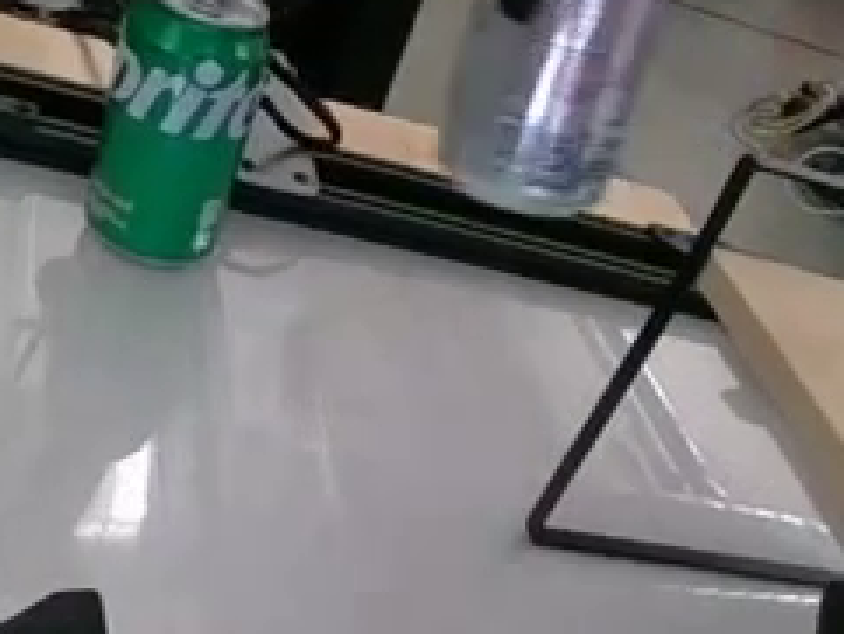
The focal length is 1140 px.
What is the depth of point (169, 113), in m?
0.501
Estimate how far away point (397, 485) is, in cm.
48.4
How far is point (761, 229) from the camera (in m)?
3.459
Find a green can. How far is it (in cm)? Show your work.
Pixel: (194, 29)
Endpoints: (106, 103), (243, 133)
Size in the image = √((243 - 106)² + (133 - 103)²) = 140 px
Real size ≈ 6.3 cm
Depth = focal length × real size / size in the image = 1140 × 6.3 / 140 = 51.3 cm
